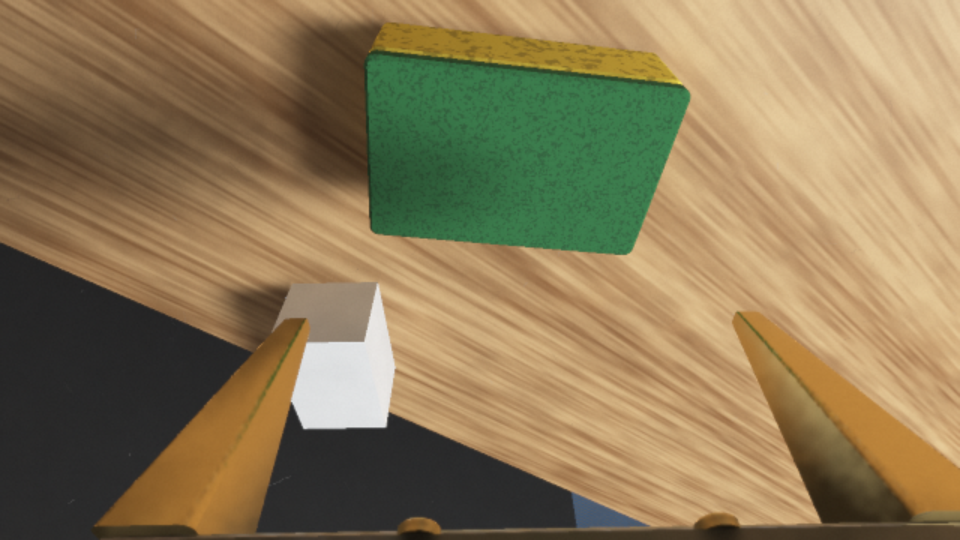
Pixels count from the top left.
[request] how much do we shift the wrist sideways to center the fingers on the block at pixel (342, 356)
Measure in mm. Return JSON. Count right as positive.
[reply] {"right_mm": -66}
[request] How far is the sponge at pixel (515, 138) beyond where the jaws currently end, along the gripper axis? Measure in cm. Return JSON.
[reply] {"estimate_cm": 6.1}
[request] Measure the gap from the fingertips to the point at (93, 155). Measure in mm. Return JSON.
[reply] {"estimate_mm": 185}
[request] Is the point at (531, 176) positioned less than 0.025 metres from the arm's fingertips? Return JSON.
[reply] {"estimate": false}
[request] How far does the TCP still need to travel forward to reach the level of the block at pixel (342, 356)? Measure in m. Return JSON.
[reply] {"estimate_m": 0.065}
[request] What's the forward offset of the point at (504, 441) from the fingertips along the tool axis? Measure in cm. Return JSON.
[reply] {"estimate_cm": 10.8}
